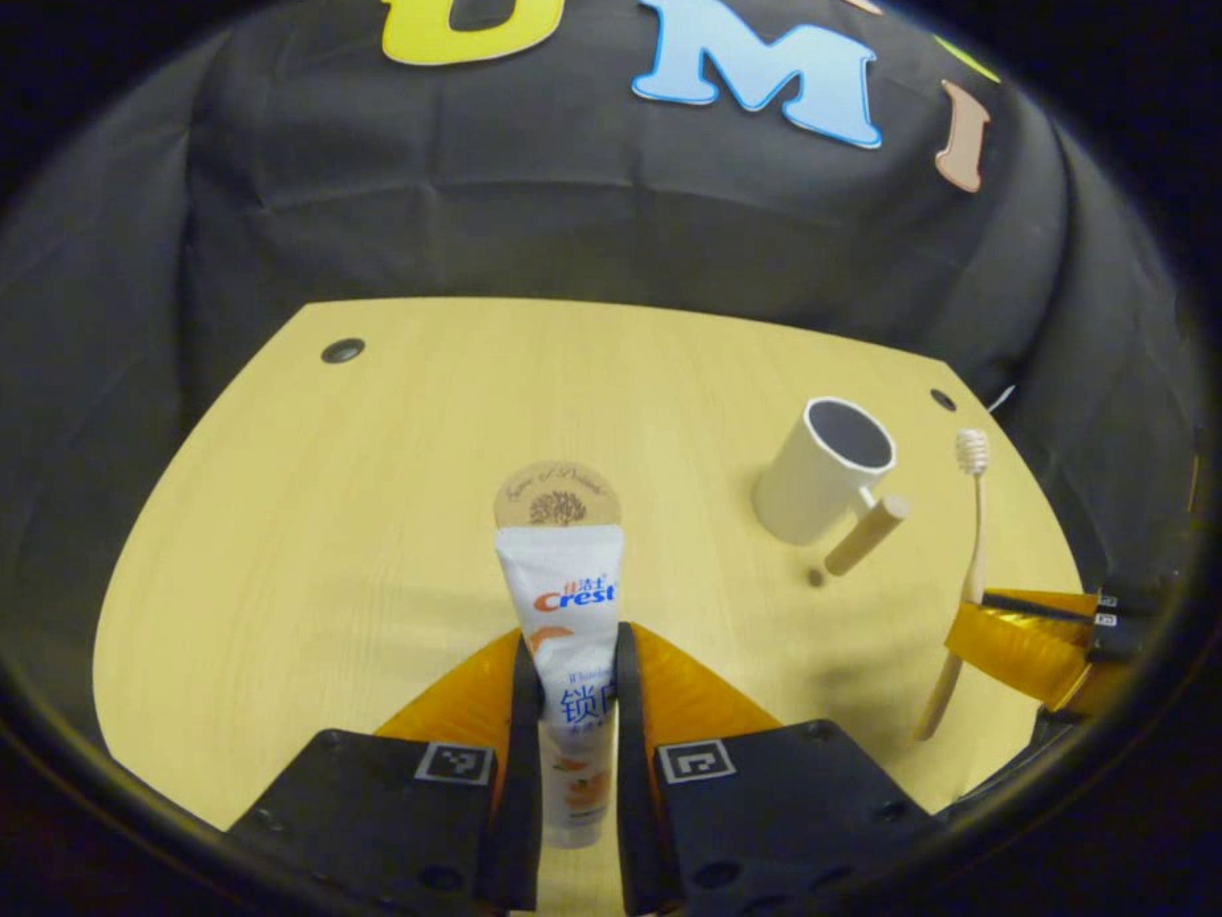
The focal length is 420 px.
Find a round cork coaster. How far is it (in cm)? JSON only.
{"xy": [558, 496], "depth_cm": 30.8}
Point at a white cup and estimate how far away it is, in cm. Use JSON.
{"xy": [836, 456], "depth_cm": 22.8}
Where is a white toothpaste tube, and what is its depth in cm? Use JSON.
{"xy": [558, 560], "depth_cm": 10.9}
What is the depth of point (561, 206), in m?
0.590
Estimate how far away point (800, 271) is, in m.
0.632
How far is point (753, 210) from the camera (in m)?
0.563
